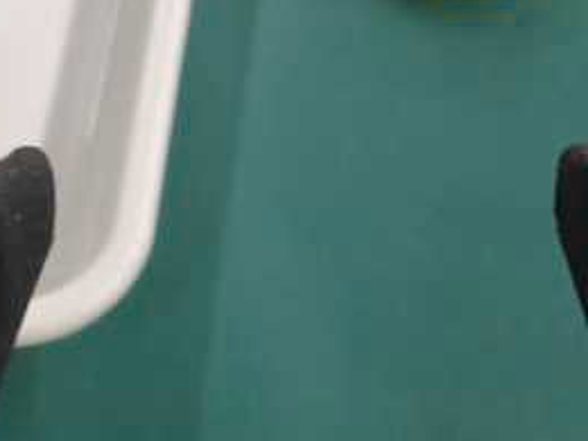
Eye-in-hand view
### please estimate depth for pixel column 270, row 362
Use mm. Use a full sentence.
The depth of pixel column 270, row 362 is 370 millimetres.

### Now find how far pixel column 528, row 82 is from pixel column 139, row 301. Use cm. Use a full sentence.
The 3D distance between pixel column 139, row 301 and pixel column 528, row 82 comes to 12.9 centimetres.

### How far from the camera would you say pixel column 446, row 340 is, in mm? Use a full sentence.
From the viewpoint of this photo, pixel column 446, row 340 is 373 millimetres away.

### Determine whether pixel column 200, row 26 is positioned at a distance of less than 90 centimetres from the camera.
Yes.

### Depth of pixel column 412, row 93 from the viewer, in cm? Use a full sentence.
Pixel column 412, row 93 sits 41.3 centimetres from the camera.

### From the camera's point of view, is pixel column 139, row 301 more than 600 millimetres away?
No.

